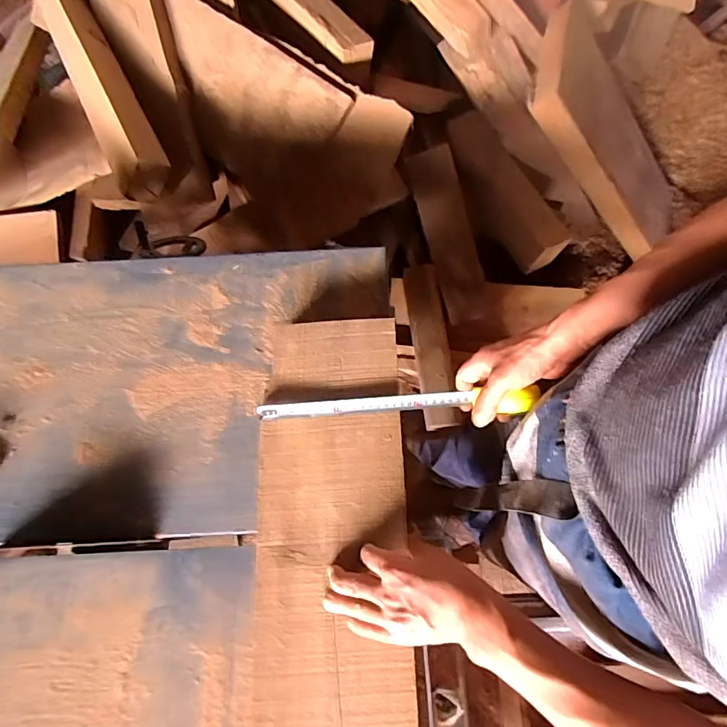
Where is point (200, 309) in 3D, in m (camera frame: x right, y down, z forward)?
(-0.237, -0.079, 0.670)

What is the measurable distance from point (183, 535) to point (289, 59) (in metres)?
0.982

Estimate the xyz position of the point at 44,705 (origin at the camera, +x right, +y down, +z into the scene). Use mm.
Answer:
(-357, 383, 513)

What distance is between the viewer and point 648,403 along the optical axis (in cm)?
29.7

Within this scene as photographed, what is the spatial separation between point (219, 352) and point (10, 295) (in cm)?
33.5

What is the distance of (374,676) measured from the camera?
484 millimetres

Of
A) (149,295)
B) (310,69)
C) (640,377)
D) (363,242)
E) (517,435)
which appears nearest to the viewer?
(640,377)

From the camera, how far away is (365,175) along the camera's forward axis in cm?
107.2

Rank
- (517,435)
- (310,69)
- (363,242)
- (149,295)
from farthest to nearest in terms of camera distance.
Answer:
1. (363,242)
2. (310,69)
3. (149,295)
4. (517,435)

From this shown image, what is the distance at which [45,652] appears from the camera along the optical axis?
1.747 feet

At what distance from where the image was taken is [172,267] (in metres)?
0.691

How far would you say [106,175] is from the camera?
1094 millimetres

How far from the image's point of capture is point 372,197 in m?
1.132

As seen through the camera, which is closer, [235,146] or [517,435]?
[517,435]

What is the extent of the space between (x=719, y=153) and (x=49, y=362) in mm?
1825

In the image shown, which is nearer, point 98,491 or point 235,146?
point 98,491

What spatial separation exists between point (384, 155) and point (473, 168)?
299 mm

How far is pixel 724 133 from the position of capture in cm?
140.6

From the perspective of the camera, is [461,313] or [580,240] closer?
[461,313]

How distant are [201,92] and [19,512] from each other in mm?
956

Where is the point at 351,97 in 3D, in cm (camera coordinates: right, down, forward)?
(-2.6, -56.7, 97.7)

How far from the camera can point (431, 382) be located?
3.726 feet

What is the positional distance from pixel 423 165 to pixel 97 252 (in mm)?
855
